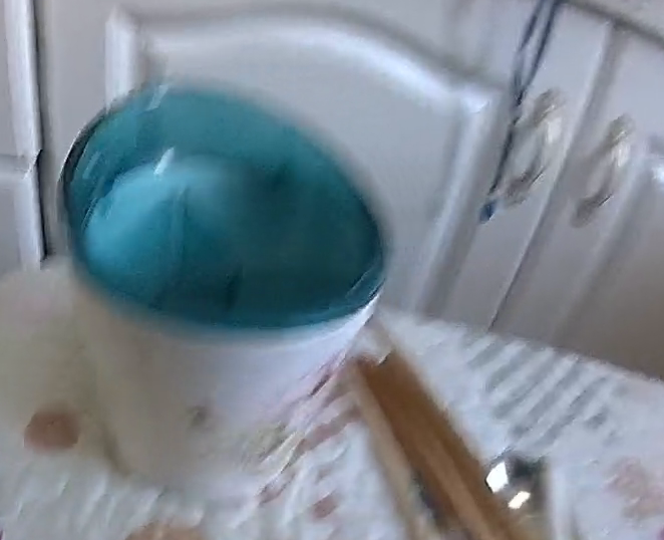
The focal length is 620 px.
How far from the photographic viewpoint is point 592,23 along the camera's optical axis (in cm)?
45.6

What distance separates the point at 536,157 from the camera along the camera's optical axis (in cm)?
53.0

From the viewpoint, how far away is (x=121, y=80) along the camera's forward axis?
0.478 metres

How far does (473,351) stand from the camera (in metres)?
0.398

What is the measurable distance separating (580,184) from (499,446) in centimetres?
30.8

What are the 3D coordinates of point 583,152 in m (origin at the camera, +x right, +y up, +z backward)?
(0.233, 0.115, -0.530)

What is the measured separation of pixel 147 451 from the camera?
259mm

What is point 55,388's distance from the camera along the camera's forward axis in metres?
0.293

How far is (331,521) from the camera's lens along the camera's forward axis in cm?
27.3

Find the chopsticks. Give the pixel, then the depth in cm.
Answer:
[460, 492], 30.3 cm

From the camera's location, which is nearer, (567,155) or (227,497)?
(227,497)

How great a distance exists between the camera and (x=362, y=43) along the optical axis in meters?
0.473

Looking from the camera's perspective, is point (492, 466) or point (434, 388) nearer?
point (492, 466)

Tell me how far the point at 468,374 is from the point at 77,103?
375 millimetres

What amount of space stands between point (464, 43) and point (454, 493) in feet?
1.124

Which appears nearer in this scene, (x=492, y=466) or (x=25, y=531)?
(x=25, y=531)

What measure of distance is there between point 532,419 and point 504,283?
0.885 ft

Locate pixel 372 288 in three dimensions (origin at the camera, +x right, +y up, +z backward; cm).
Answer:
(1.5, -0.6, -22.7)
